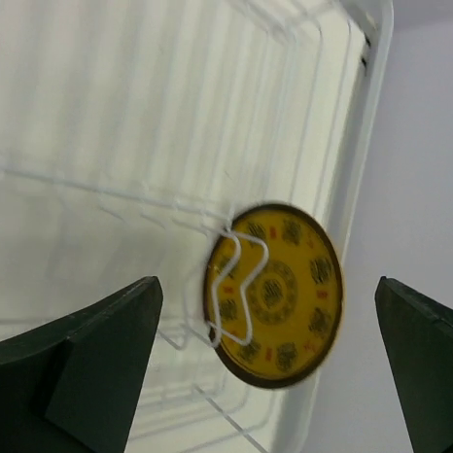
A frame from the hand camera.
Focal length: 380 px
**Determine whether the orange plate at (294, 296) must be displaced right or left in the image frame to align with the gripper.**
Left

**When the orange plate at (294, 296) is moved to the dish rack at (123, 123), does it go right or left in the photo?**
Left

**Looking from the dish rack at (123, 123) in the image, is the orange plate at (294, 296) up or down?**
Down

